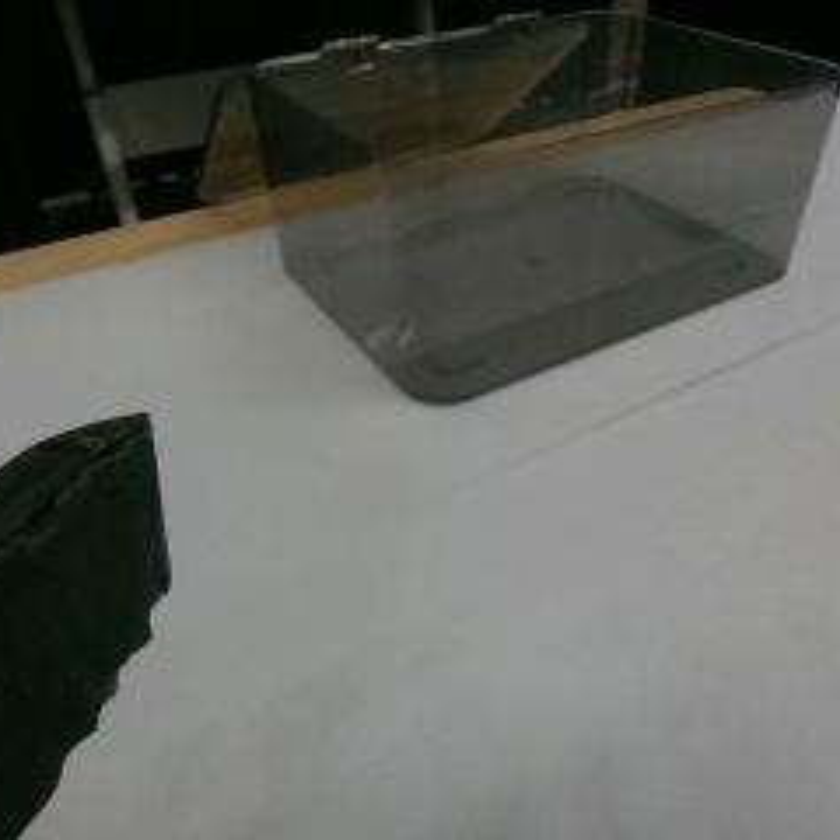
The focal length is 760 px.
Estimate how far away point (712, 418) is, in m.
0.302
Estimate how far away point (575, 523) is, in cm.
25.8
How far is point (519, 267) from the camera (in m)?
0.287
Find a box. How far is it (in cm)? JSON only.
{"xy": [533, 176], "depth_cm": 26.6}
